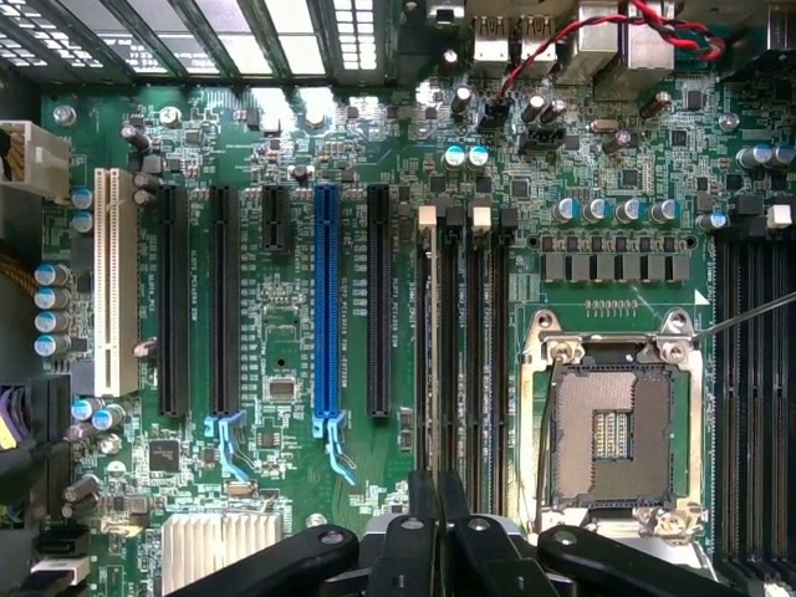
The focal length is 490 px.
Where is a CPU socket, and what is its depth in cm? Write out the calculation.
Pixel: (615, 428)
Opposite edges: (610, 505), (612, 367)
Size in pixels = sqrt((612 - 610)**2 + (505 - 367)**2) = 138 px
Actual size ~ 5.7 cm
Depth = focal length * actual size / size in pixels = 490 * 5.7 / 138 = 20.2 cm
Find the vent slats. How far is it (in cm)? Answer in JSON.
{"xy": [360, 35], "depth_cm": 16.2}
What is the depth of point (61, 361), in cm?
19.5
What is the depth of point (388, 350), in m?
0.198
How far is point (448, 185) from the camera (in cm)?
20.0
